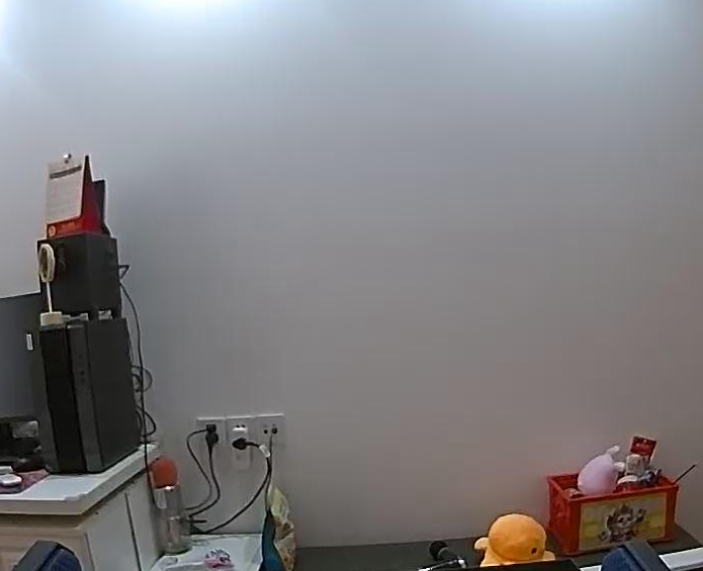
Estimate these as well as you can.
The nearer to the camera, of the spot at pixel (x=623, y=416) and the spot at pixel (x=601, y=502), is the spot at pixel (x=601, y=502).
Looking through the camera, the spot at pixel (x=120, y=168) is about 172 centimetres away.
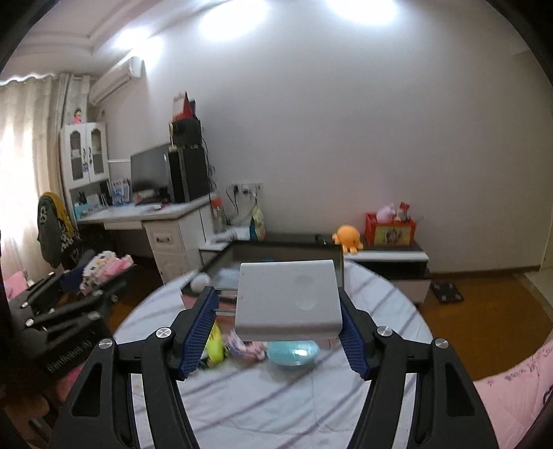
The nearer to the camera, of the low cabinet at (x=391, y=259) and the teal round case at (x=292, y=352), is the teal round case.
Looking through the camera, the spot at pixel (x=179, y=193) is about 130 centimetres away.
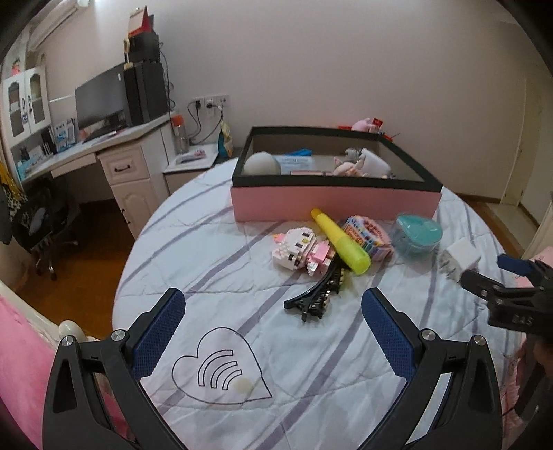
Looking through the camera, the pink block toy at (x=299, y=250) is about 18 centimetres away.
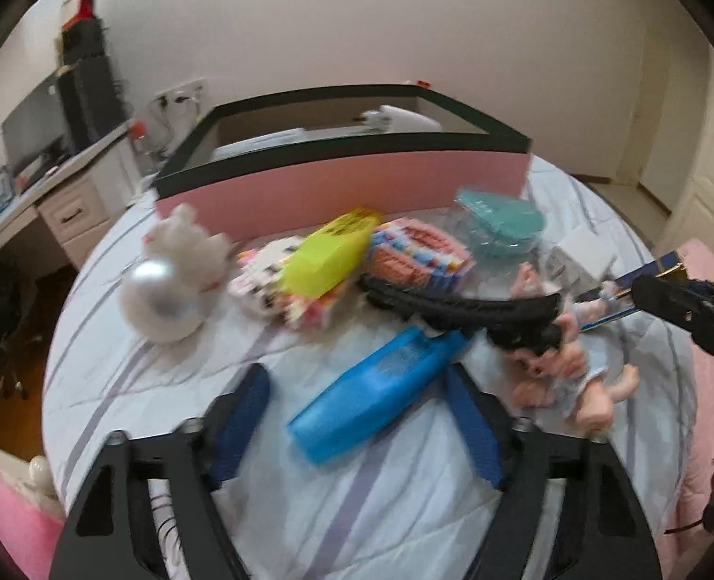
Looking through the camera, the blue bottle at (x=378, y=395) is about 10 centimetres away.
